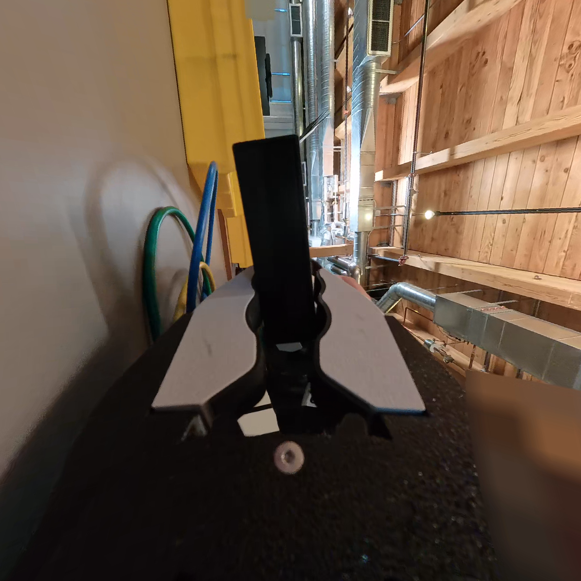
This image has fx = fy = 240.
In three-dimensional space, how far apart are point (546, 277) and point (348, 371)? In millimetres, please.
About 3020 mm
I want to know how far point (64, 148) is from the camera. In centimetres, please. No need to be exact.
About 9 cm
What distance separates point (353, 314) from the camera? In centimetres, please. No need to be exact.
About 9 cm
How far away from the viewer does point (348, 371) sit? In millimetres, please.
About 71 mm
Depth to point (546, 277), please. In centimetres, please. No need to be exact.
About 212 cm
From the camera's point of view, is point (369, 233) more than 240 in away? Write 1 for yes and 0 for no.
0
